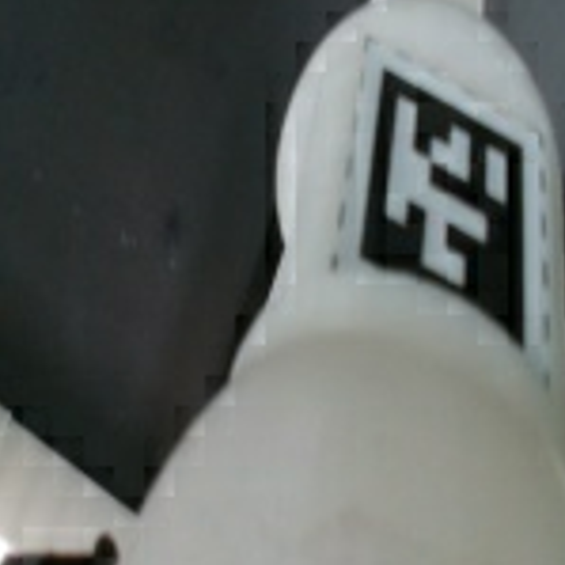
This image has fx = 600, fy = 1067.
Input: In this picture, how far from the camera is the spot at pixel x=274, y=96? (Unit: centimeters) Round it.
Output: About 18 cm from the camera.
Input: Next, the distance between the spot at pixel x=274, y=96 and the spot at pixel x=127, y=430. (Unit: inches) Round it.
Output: About 3 in.
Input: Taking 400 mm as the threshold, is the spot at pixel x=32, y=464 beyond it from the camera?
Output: No
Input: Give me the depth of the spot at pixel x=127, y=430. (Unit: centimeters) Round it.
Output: Maybe 21 cm.
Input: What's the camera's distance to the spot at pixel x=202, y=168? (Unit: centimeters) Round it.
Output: 19 cm.
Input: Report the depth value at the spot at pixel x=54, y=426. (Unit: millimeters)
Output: The spot at pixel x=54, y=426 sits about 209 mm away.
